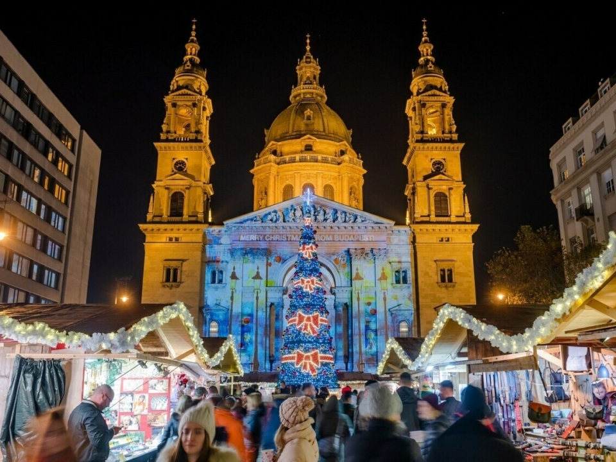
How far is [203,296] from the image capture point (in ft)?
157

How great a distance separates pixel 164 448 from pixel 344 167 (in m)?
57.7

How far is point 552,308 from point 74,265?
149 ft

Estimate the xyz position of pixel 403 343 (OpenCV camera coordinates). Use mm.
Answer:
(3469, 4072, 21531)

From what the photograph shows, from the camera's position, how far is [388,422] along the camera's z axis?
4812 mm

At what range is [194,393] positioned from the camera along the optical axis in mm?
11086

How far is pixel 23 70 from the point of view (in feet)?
127

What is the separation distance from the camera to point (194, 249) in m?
48.2

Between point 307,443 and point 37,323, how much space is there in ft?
19.1

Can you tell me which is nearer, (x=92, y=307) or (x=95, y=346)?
(x=95, y=346)

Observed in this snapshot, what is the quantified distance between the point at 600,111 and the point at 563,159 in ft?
19.5

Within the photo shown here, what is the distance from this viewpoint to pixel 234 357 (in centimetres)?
2191

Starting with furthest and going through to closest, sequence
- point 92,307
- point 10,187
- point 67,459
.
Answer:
point 10,187
point 92,307
point 67,459

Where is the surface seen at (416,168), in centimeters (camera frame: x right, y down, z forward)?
(930, -538, 5122)

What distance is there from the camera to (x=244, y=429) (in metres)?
9.16

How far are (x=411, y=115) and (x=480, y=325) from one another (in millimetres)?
45053

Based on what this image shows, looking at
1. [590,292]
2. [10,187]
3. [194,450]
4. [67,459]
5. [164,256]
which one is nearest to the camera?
[194,450]

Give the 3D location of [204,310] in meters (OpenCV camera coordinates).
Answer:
(-8.21, 6.33, 47.16)

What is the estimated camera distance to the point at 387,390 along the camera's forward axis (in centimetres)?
512

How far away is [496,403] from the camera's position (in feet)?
41.8

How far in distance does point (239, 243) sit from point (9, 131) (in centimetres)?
1873

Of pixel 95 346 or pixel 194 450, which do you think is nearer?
pixel 194 450

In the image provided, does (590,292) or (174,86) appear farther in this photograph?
(174,86)
